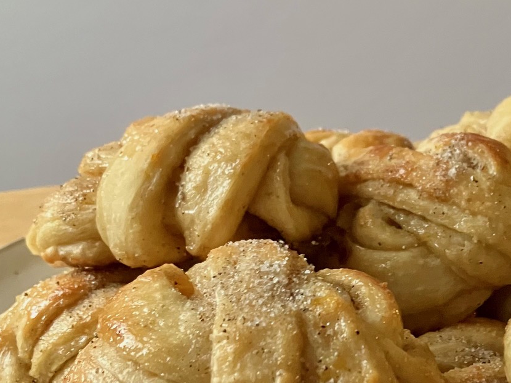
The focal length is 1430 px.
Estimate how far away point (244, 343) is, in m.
0.355
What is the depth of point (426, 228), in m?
0.439
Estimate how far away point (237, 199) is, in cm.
42.7
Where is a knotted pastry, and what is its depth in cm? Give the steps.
Pixel: (252, 374)
Edge pixels: (66, 374), (438, 374)
Apparent size = 438 - 66 = 372 px
True size ≈ 9.4 cm
Distance from the camera = focal length · true size / apparent size = 1430 · 9.4 / 372 = 36.1 cm
